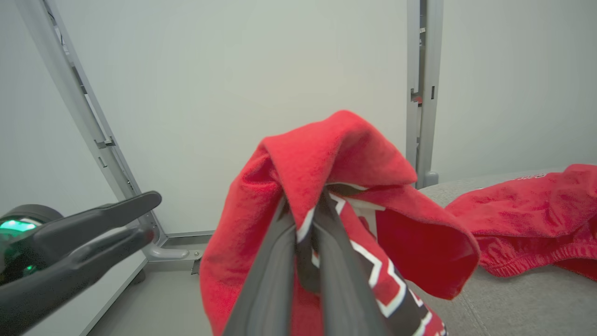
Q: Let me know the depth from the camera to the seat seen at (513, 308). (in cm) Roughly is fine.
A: Roughly 23 cm from the viewpoint.
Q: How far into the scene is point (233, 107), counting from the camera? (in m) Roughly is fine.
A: Somewhere near 0.69 m.
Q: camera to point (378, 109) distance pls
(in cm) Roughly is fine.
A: Approximately 66 cm.
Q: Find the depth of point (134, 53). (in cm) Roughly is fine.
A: Maybe 64 cm.
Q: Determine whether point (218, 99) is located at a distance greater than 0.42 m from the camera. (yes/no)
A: yes
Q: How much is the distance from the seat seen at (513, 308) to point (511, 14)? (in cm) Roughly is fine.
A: About 68 cm apart.
